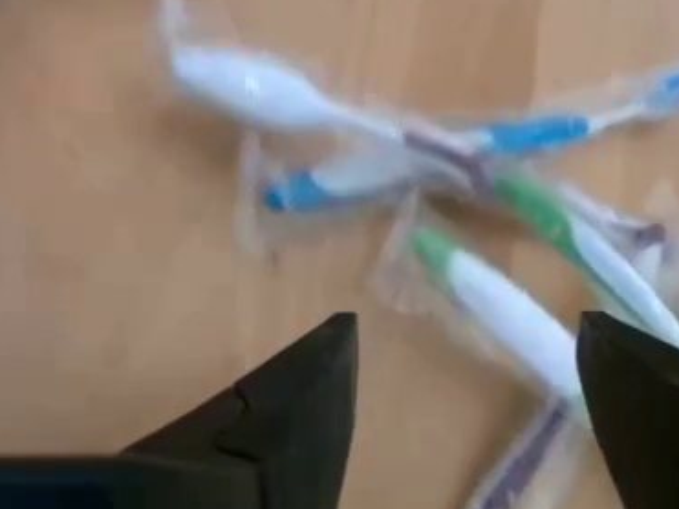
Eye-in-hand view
Need depth of the surface at [595, 184] from the camera.
1: 0.128 m
2: 0.333 m
3: 0.206 m
Answer: 3
Measure the straight-line distance from the surface at [37, 478] to the surface at [324, 74].
1: 0.088 m
2: 0.145 m
3: 0.053 m
Answer: 2
Can you tell me whether the surface at [379, 173] or the surface at [489, 262] is closer to the camera?
1: the surface at [379, 173]
2: the surface at [489, 262]
Answer: 1
closest to cam between the surface at [506, 319] and the surface at [37, 478]?
1: the surface at [506, 319]
2: the surface at [37, 478]
Answer: 2
Find which of the surface at [324, 74] and the surface at [334, 357] lies farther from the camera.
1: the surface at [324, 74]
2: the surface at [334, 357]
Answer: 1
